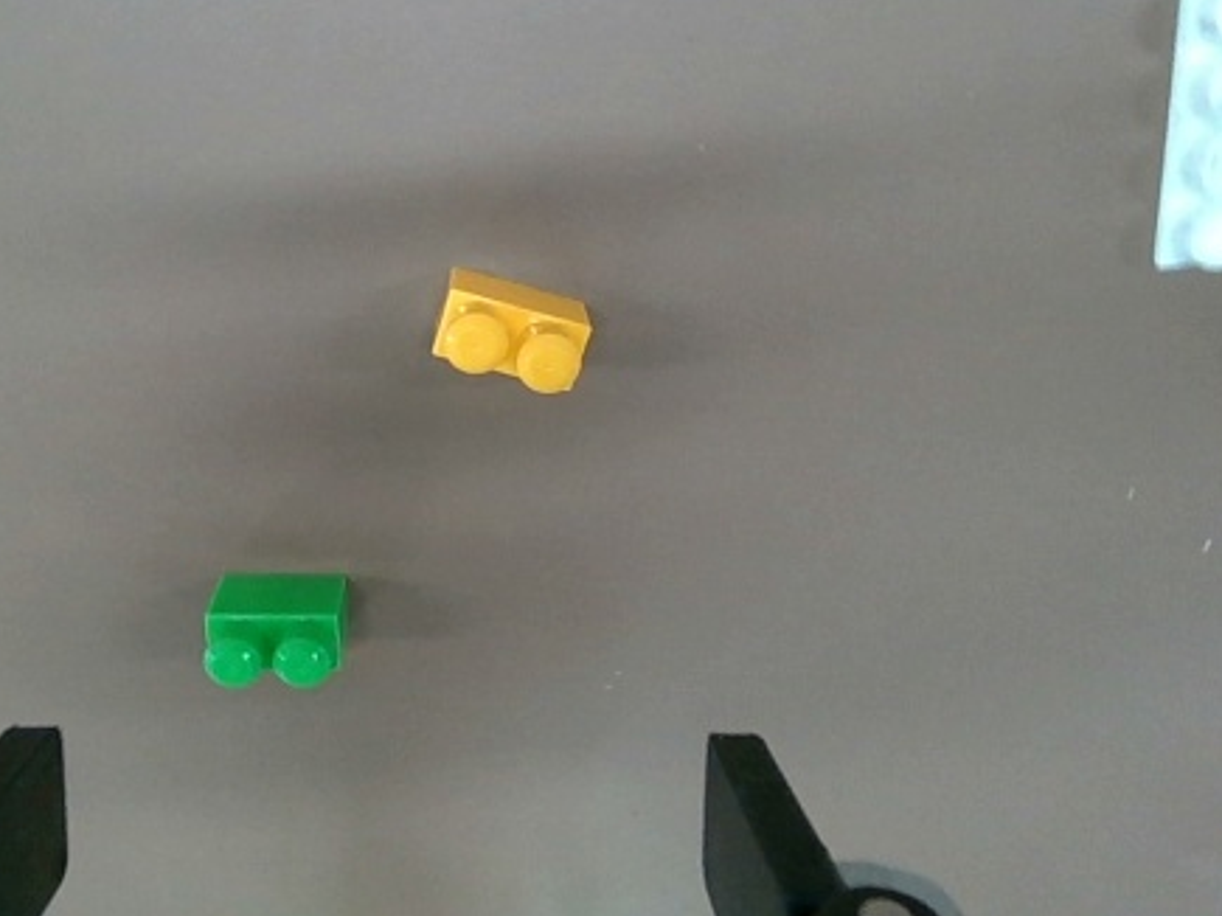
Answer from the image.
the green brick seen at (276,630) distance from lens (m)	0.503
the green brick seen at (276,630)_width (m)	0.065
